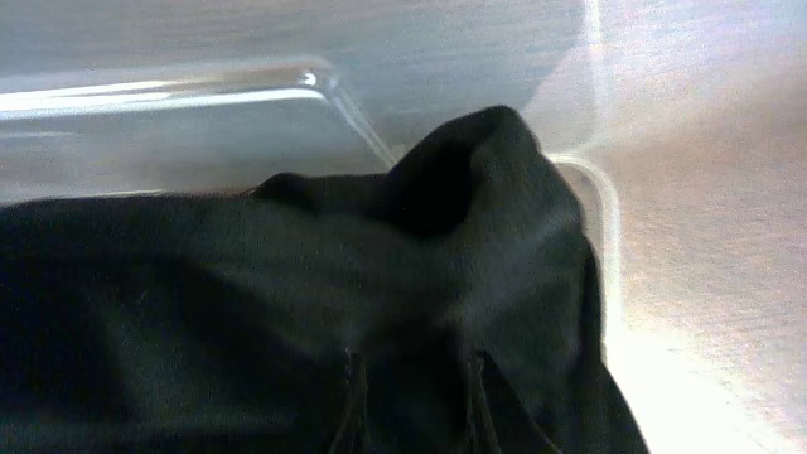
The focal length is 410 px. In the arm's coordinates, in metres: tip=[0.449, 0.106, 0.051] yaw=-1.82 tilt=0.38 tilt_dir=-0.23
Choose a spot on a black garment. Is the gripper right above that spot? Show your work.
Black garment: pixel (334, 314)
Going straight down, the gripper lands at: (401, 326)
Offset right in the picture ≈ -0.023 m
Offset up in the picture ≈ 0.004 m
Picture right, in the arm's axes = (cos(yaw), sin(yaw)) = (cos(-1.82), sin(-1.82)) = (-0.247, -0.969)
Picture up, in the arm's axes = (-sin(yaw), cos(yaw)) = (0.969, -0.247)
Move = offset right * picture right + offset up * picture up = -0.023 * (-0.247, -0.969) + 0.004 * (0.969, -0.247) = (0.010, 0.021) m
Goal = tip + move = (0.449, 0.106) + (0.010, 0.021) = (0.459, 0.127) m
Length of the move = sqrt(0.010^2 + 0.021^2) = 0.023 m
Lined up (within 0.02 m)? 0.023 >= 0.02, so no
